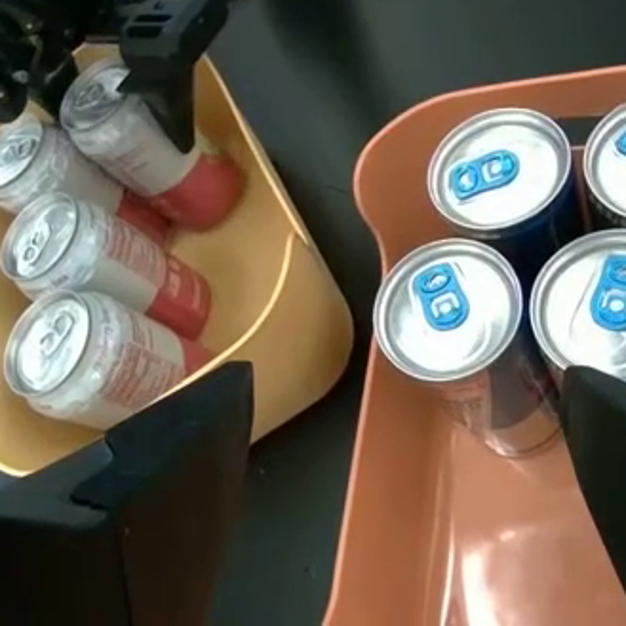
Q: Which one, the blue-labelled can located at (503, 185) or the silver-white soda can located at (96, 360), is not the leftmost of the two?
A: the blue-labelled can
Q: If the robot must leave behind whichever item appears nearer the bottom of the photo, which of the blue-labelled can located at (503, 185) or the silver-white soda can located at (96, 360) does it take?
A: the blue-labelled can
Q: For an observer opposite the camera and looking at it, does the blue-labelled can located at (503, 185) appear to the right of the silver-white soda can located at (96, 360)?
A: no
